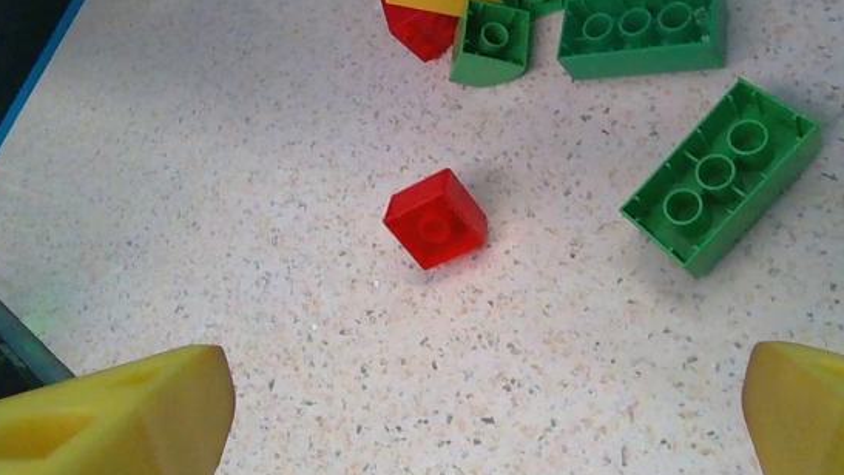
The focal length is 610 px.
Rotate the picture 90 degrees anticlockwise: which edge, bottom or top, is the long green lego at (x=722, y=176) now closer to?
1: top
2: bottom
1
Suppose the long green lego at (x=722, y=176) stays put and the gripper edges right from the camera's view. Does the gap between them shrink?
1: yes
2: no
1
